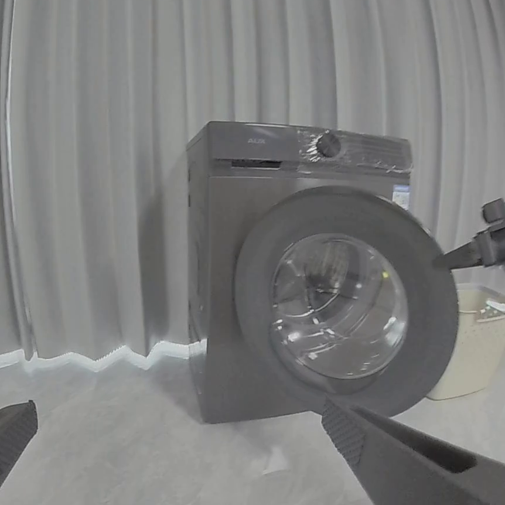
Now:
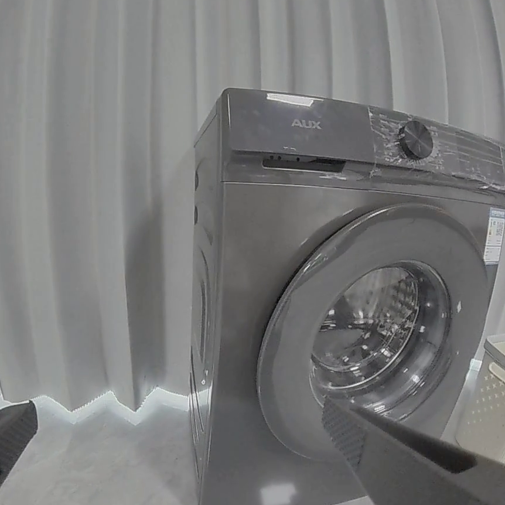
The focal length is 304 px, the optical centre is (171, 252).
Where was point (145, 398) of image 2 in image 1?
[153, 348]
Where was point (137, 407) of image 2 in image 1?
[147, 354]
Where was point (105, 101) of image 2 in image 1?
[120, 118]
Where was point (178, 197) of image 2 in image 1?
[175, 189]
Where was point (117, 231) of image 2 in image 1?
[131, 214]
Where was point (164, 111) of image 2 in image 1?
[162, 124]
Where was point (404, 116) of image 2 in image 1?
[323, 129]
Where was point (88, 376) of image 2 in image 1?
[106, 333]
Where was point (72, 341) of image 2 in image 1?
[97, 302]
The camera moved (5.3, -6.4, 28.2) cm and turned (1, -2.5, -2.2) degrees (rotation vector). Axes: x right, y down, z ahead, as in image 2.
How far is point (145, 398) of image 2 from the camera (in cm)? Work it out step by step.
Match in image 1: (153, 348)
Lens distortion: too large to triangulate
Depth ≈ 95.4 cm
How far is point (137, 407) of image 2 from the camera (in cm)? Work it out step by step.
Match in image 1: (147, 354)
Lens distortion: too large to triangulate
Depth ≈ 92.3 cm
